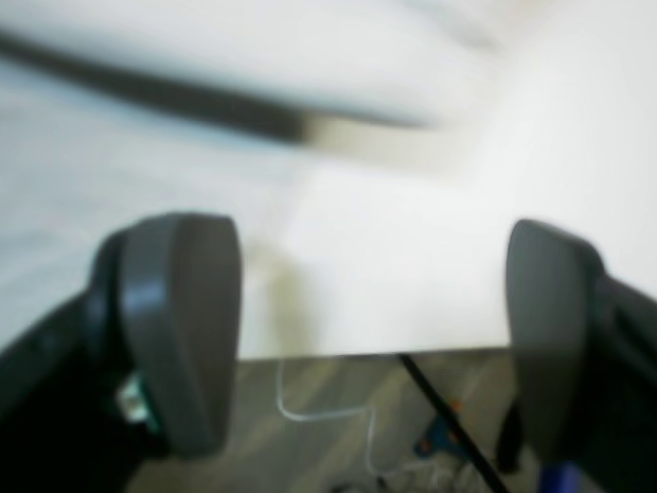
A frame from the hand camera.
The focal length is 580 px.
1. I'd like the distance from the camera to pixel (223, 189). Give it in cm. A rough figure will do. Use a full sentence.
The camera is separated from pixel (223, 189) by 14 centimetres.
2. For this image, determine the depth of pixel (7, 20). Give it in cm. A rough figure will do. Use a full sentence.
Pixel (7, 20) sits 11 centimetres from the camera.
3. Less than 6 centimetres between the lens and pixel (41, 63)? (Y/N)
N.
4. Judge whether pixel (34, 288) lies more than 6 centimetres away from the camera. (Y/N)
Y.
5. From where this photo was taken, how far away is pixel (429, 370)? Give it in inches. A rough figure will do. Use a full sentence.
The range from the camera to pixel (429, 370) is 48 inches.
